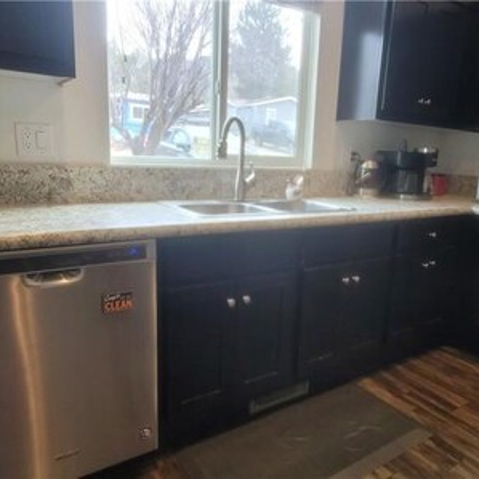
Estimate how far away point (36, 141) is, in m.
1.60
